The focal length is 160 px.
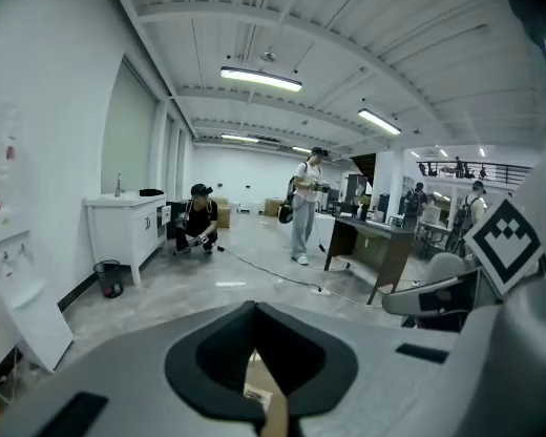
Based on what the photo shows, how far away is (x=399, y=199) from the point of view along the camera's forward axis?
13.741 ft

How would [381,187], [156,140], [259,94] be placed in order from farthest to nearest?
[381,187], [259,94], [156,140]

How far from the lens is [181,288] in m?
1.258

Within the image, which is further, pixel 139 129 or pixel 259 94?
pixel 259 94

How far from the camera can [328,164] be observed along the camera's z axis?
6.042m

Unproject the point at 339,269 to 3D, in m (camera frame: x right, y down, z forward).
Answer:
(0.956, 0.711, 2.142)

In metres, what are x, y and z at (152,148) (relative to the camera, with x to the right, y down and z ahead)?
(-2.236, -1.371, 2.398)

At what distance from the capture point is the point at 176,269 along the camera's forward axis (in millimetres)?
1550

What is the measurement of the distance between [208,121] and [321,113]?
3.156 m

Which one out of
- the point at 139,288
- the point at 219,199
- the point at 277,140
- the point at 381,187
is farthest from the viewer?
the point at 277,140

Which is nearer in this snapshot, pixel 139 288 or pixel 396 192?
pixel 139 288

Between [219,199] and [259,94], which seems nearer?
[259,94]

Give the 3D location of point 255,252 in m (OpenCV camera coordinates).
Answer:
(-0.266, 0.533, 2.428)

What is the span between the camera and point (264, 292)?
1441mm

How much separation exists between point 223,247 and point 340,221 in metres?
1.758

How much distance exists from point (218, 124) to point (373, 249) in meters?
4.886

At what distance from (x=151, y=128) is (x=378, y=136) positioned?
17.805 ft

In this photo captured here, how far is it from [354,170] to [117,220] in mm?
7383

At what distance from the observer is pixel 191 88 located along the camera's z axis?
2.438m

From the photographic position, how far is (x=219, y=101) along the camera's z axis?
3.084 metres

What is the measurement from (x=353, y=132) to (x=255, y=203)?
3965 millimetres

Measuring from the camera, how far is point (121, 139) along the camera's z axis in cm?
143.5

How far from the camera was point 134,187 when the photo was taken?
77.65 inches
